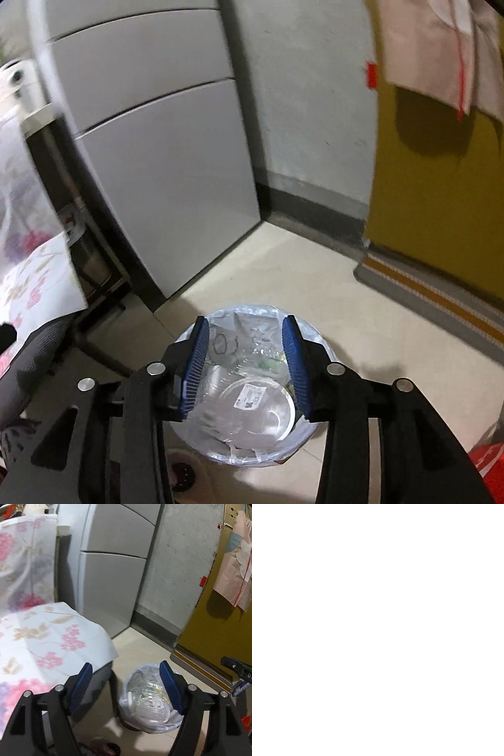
Q1. How far away does the grey refrigerator @ 164,155 sit from the point where this was shot?
[a] 32.4 centimeters
[b] 56.7 centimeters
A1. b

Q2. Would you say the point at 303,354 or the white foam bowl @ 283,425 is farther from the camera?
[a] the point at 303,354
[b] the white foam bowl @ 283,425
A2. b

Q3. From the white label @ 253,395, how far is the grey refrigerator @ 164,155?
[a] 59.1 centimeters
[b] 241.9 centimeters
[c] 29.2 centimeters
[d] 119.5 centimeters
A3. a

Q4. Give me the depth of the point at 252,432.
[a] 63.2 centimeters
[b] 134.2 centimeters
[c] 285.1 centimeters
[d] 29.8 centimeters
A4. d

Q5. I'm checking: the white label @ 253,395 further than 49 centimeters from the camera?
[a] No
[b] Yes
A5. a

Q6. What distance separates the point at 388,292 from the point at 148,338?
[a] 150.1 centimeters
[b] 79.5 centimeters
A6. b

